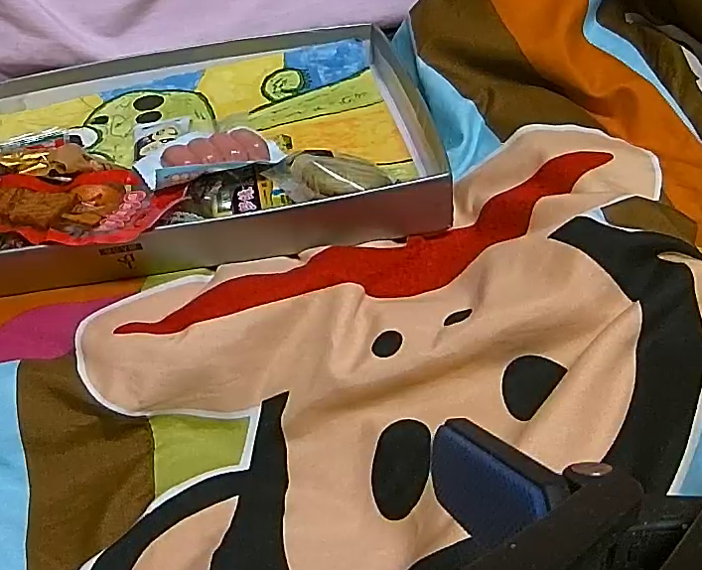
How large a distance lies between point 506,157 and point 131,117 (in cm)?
29.2

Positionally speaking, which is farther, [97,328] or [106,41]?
[106,41]

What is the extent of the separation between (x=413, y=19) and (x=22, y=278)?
33.0cm

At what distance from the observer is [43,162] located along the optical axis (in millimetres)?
433

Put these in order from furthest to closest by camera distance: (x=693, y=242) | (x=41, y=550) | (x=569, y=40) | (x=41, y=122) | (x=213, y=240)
(x=41, y=122) > (x=569, y=40) > (x=213, y=240) > (x=693, y=242) > (x=41, y=550)

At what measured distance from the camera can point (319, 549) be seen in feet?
0.935

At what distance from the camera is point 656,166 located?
14.94 inches

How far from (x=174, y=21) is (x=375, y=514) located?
446 mm

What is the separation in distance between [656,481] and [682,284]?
0.283ft

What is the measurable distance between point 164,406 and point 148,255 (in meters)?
0.091

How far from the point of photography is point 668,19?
46.4 centimetres

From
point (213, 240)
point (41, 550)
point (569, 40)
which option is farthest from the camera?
point (569, 40)

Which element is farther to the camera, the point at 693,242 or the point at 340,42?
the point at 340,42

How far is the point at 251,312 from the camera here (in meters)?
0.343

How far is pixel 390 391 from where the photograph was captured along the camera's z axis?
1.065 ft

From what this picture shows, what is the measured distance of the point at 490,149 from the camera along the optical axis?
1.420ft

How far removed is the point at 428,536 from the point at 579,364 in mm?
85

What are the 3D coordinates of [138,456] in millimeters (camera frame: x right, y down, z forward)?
(-97, 81, 332)

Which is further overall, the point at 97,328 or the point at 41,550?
the point at 97,328

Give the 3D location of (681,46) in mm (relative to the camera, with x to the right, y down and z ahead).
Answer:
(234, -156, 456)

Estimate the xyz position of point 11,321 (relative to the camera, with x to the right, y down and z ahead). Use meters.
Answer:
(-0.180, 0.021, 0.368)

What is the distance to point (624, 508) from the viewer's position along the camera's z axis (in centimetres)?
8.1

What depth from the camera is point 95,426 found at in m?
0.332
